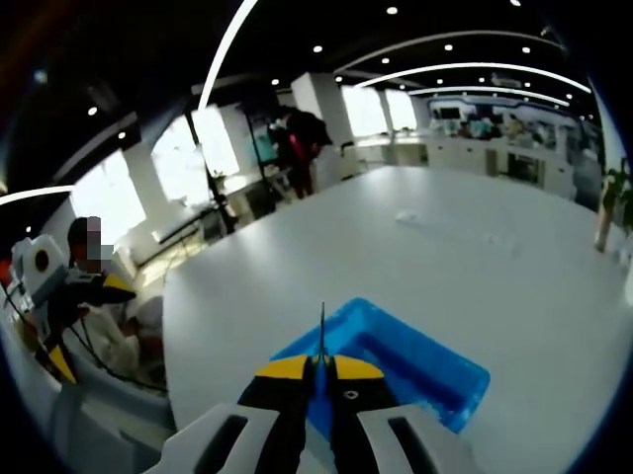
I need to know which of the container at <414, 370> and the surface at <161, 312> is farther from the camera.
The surface at <161, 312> is further away.
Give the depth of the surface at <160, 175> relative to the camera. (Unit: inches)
The depth is 112.4 inches.
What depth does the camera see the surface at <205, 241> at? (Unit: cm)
Roughly 202.0 centimetres.
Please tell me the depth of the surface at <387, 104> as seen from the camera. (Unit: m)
Somewhere near 4.282 metres.
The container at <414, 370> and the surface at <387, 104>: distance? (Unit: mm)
I'd say 5996 millimetres.
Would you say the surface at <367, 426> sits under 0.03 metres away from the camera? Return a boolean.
False
